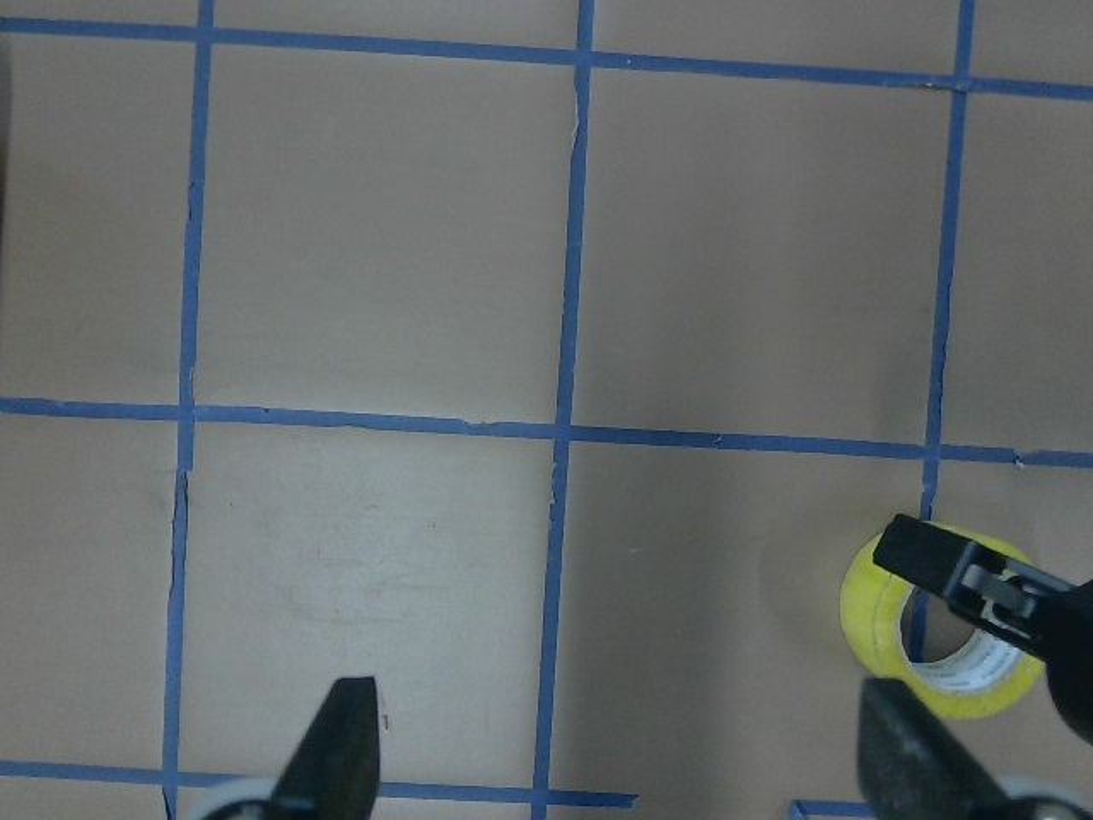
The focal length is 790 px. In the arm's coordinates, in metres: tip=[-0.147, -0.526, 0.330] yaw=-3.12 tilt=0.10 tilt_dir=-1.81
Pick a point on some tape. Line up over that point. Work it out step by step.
Tape: pixel (987, 673)
Going straight down, the gripper lands at: (561, 496)
Gap right in the image ≈ 0.258 m
Gap up in the image ≈ -0.110 m
Image right, in the arm's axes = (cos(yaw), sin(yaw)) = (cos(-3.12), sin(-3.12)) = (-1.000, -0.022)
Image up, in the arm's axes = (-sin(yaw), cos(yaw)) = (0.022, -1.000)
Move = gap right × image right + gap up × image up = 0.258 × (-1.000, -0.022) + (-0.110) × (0.022, -1.000) = (-0.260, 0.104) m
Goal = tip + move = (-0.147, -0.526) + (-0.260, 0.104) = (-0.407, -0.422) m
Distance to move = √((-0.260)² + 0.104²) = 0.280 m
Lined up before the move (within 0.02 m)? 0.280 ≥ 0.02, so no
